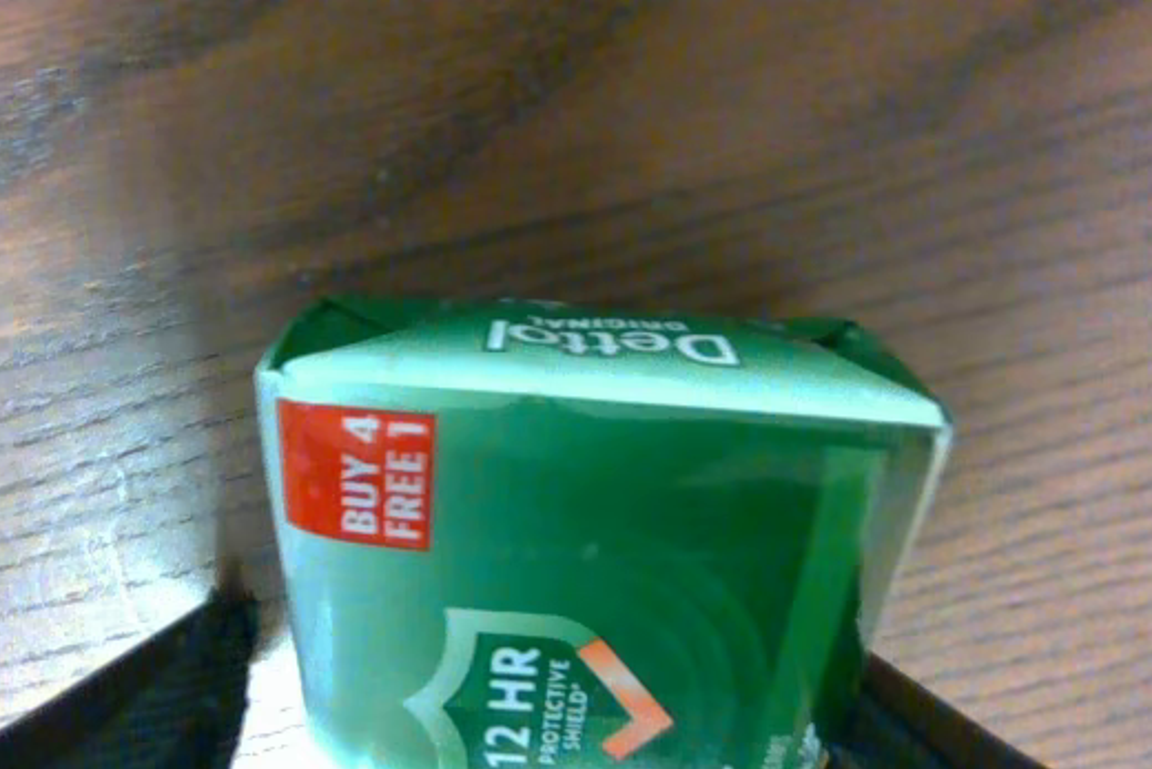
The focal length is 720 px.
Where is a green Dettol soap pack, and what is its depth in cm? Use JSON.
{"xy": [601, 495], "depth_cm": 5.5}
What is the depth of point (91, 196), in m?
0.072
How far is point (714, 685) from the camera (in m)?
0.061
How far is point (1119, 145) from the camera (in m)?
0.070
